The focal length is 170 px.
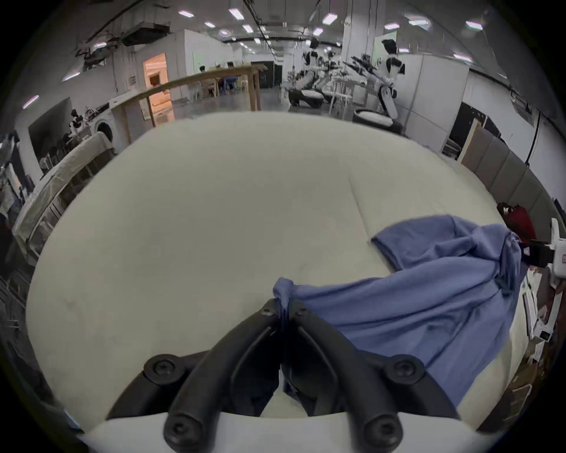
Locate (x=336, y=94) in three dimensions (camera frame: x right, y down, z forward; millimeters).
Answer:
(906, -2241, 2168)

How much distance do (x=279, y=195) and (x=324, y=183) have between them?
90 mm

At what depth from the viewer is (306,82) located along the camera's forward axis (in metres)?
2.484

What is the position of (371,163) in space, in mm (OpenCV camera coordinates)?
(227, -164, 374)

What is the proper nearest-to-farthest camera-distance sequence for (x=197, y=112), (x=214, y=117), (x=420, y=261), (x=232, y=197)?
1. (x=420, y=261)
2. (x=232, y=197)
3. (x=214, y=117)
4. (x=197, y=112)

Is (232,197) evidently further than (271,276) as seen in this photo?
Yes

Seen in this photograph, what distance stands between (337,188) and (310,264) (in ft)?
0.528

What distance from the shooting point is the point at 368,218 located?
9.39 inches

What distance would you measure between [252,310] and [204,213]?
15.6 centimetres

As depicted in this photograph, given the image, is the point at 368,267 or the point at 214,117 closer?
the point at 368,267

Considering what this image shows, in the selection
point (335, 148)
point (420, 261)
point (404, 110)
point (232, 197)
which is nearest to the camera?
point (420, 261)

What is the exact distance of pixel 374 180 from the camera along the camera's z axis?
1.040 ft

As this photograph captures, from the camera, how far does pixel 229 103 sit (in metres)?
3.510

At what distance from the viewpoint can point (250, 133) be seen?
460 millimetres

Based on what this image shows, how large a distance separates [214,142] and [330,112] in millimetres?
3175

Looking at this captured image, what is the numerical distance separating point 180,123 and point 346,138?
0.746 meters

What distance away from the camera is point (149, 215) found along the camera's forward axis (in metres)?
0.225

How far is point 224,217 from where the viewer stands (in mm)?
226

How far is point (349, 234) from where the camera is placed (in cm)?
21.7

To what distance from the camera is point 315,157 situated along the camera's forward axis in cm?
35.8

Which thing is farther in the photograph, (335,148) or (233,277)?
(335,148)

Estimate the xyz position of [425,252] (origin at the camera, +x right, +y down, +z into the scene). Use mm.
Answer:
(201, 37, 179)

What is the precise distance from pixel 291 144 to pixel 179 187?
0.292m
